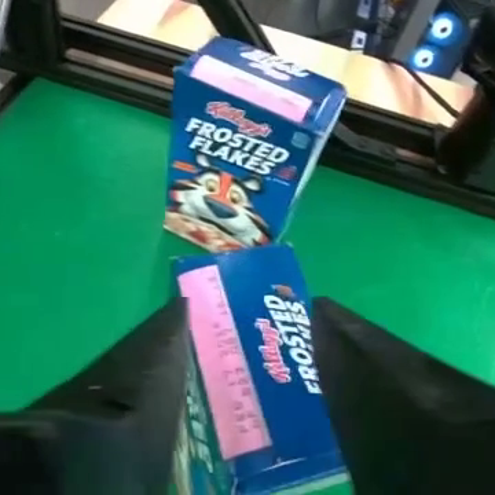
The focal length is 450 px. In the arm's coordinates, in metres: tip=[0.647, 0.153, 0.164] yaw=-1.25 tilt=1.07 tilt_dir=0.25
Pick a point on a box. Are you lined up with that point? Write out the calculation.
Box: at (255, 107)
Where the gripper would land if lowered straight down: (245, 354)
Error right in the image: about 0.008 m
Error up in the image: about 0.116 m
Image right, in the arm's axes = (cos(yaw), sin(yaw)) = (cos(-1.25), sin(-1.25)) = (0.315, -0.949)
Image up, in the arm's axes = (-sin(yaw), cos(yaw)) = (0.949, 0.315)
Move = error right * image right + error up * image up = 0.008 * (0.315, -0.949) + 0.116 * (0.949, 0.315) = (0.113, 0.029) m
Goal = tip + move = (0.647, 0.153) + (0.113, 0.029) = (0.760, 0.182) m
Distance to move = sqrt(0.113^2 + 0.029^2) = 0.117 m
Lined up (within 0.02 m)? 0.117 >= 0.02, so no
